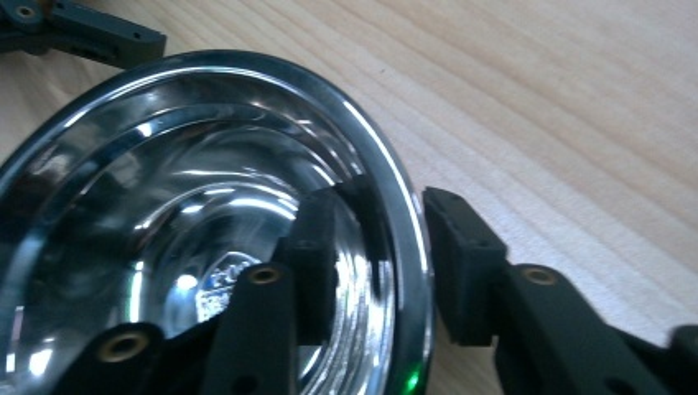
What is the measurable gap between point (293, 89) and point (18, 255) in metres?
0.09

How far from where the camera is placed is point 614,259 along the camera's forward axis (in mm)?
103

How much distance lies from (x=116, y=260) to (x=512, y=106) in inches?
5.74

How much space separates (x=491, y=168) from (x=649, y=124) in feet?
0.17

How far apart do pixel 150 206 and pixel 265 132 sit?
5.1 centimetres

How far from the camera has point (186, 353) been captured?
61 millimetres

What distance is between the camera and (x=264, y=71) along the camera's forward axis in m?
0.10

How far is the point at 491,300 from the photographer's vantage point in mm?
71

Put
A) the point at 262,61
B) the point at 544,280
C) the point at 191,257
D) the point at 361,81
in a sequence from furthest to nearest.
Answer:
the point at 361,81 → the point at 191,257 → the point at 262,61 → the point at 544,280

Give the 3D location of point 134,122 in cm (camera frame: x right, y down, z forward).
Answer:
(-6.6, -2.3, 11.0)

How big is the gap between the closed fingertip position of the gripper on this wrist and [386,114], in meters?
0.05

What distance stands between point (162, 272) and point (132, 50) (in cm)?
9.7

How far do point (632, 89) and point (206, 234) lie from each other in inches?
5.92

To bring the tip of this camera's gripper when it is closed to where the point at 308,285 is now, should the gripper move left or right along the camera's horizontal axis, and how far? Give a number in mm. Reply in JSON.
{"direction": "left", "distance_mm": 17}

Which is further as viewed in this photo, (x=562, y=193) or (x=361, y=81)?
(x=361, y=81)

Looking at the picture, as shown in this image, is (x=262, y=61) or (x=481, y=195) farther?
(x=481, y=195)

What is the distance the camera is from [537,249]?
0.358 feet

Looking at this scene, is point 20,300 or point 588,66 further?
point 588,66

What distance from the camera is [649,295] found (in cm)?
9.9

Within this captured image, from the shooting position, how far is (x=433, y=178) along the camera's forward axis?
0.12m

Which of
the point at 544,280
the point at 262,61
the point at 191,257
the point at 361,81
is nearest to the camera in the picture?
the point at 544,280

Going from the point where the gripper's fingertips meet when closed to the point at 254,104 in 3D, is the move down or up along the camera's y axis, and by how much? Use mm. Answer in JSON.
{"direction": "up", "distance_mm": 33}

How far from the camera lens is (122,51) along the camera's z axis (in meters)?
0.15

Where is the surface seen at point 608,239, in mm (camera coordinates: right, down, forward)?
(77, 13, 106)

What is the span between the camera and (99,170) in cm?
11.4

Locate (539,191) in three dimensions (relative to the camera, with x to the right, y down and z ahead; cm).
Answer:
(6.1, -0.2, 11.5)

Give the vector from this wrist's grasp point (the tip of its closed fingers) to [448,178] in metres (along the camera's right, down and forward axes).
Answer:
(0.026, -0.013, 0.011)
